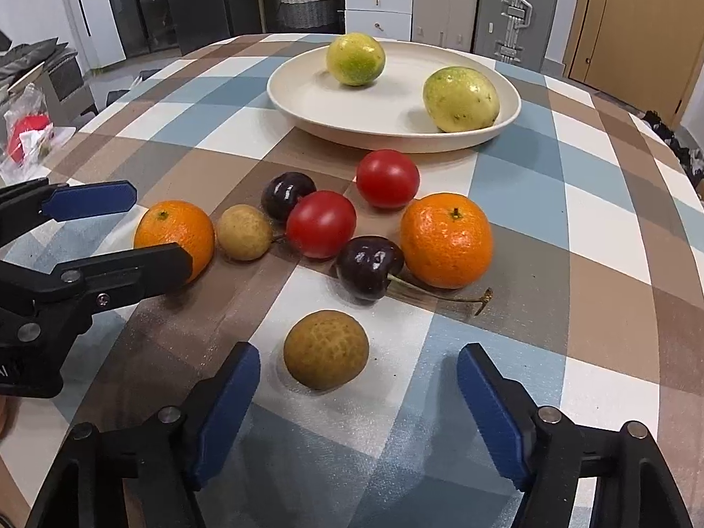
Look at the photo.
- Tell me how wide the brown fruit located at (x=325, y=350) is. Answer in millimeters. No need to be exact. Leave out the unit.
= 28
- Which is closer: the plate located at (x=382, y=115), the brown fruit located at (x=325, y=350)?
= brown fruit
